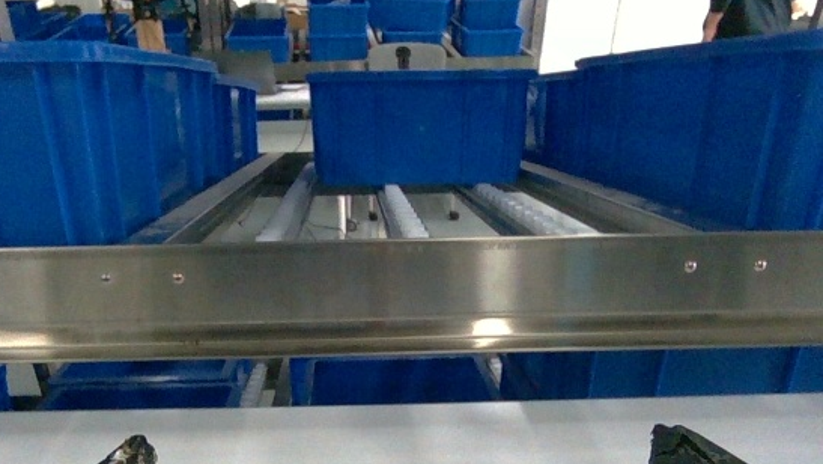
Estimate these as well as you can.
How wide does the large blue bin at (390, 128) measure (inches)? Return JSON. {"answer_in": 6.5}
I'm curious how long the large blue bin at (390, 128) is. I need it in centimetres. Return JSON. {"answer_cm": 32.0}
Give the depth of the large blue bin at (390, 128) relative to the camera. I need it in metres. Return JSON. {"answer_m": 0.923}
